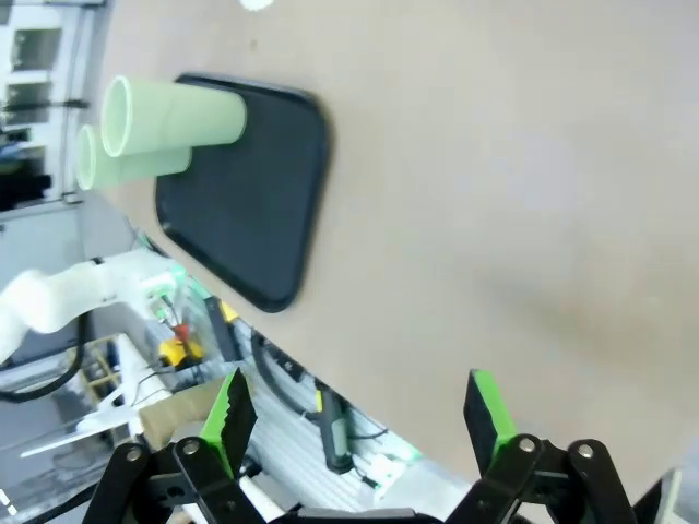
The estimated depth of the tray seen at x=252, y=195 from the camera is 18.0 in.
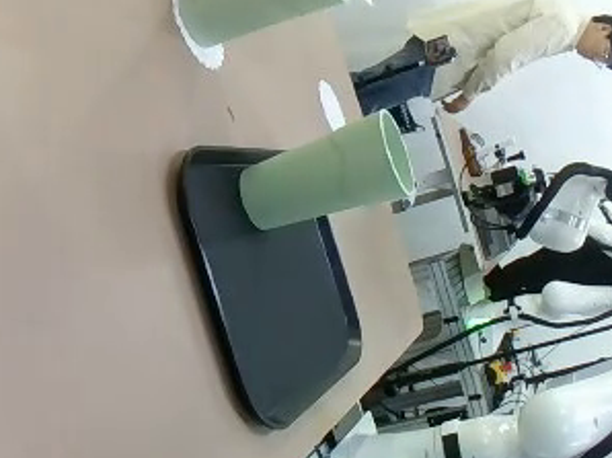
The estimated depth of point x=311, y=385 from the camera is 31.2 in.
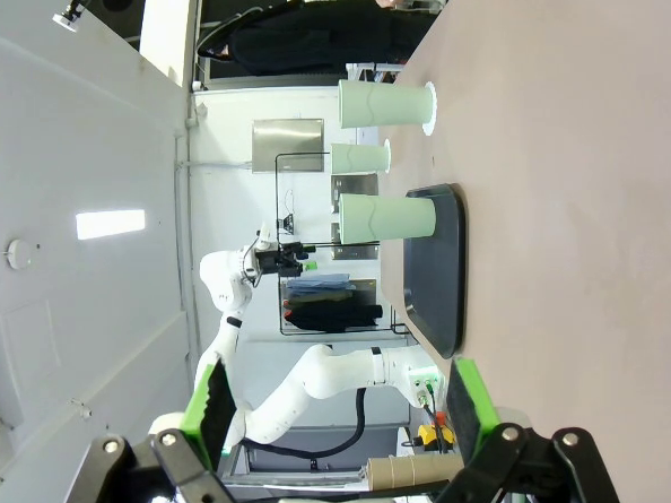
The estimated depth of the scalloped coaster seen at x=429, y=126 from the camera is 26.9 in.
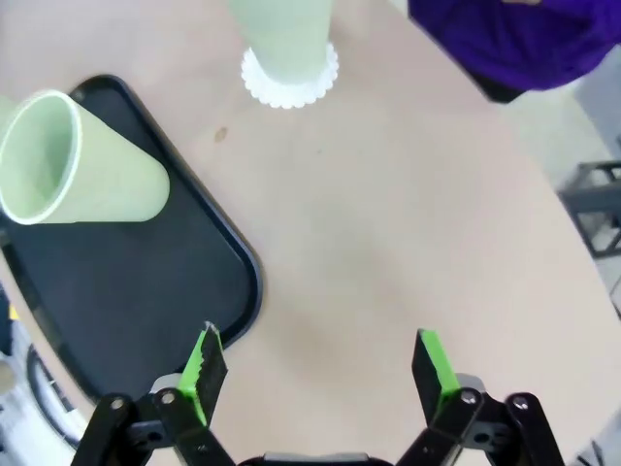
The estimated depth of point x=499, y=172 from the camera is 12.4 in.
